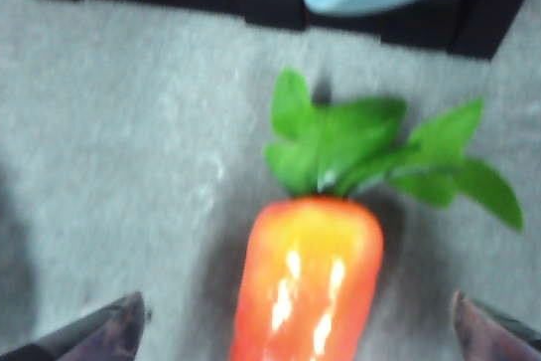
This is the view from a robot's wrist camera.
From the camera, how far is the carrot located at x=304, y=319? -> 0.120 m
